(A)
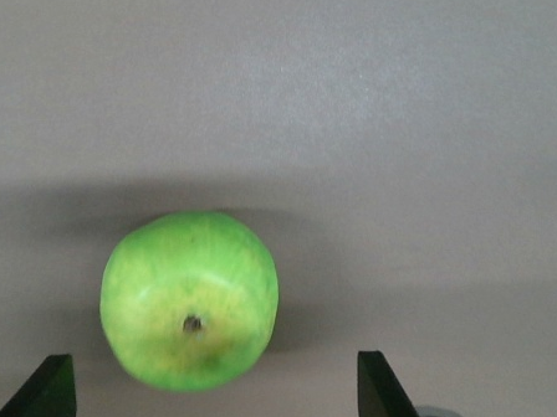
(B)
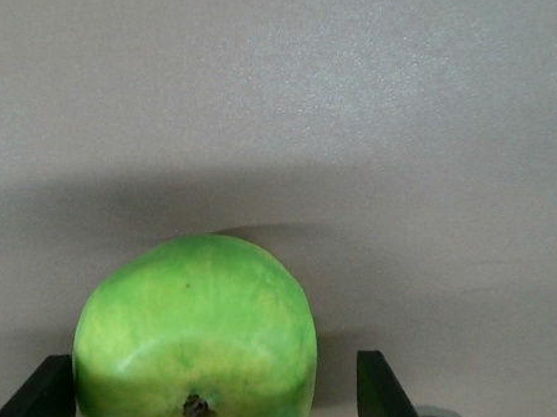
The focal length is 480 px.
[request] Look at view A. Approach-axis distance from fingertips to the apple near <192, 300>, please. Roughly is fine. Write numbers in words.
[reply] three centimetres
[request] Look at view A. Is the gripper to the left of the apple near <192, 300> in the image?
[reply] nope
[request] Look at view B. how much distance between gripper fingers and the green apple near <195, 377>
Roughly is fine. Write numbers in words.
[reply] three centimetres
